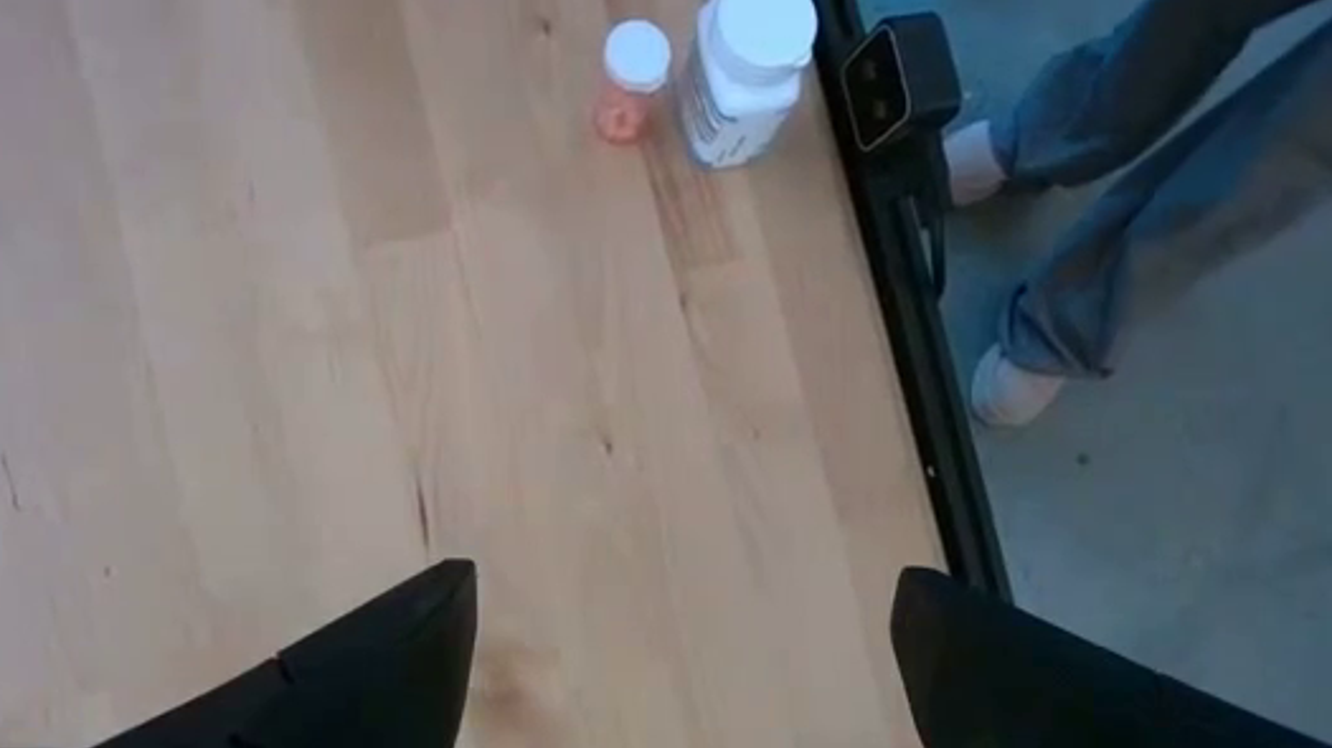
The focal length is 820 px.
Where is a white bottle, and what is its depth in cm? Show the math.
Position in the image: (767, 44)
Edge pixels: (688, 63), (801, 93)
Size in the image = sqrt((801 - 688)**2 + (93 - 63)**2) = 117 px
Actual size ~ 5.0 cm
Distance from the camera = focal length * actual size / size in the image = 820 * 5.0 / 117 = 35.0 cm
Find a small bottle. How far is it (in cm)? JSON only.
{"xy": [638, 57], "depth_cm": 33.6}
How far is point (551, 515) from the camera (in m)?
0.379
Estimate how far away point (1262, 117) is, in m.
0.823
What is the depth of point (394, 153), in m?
0.382
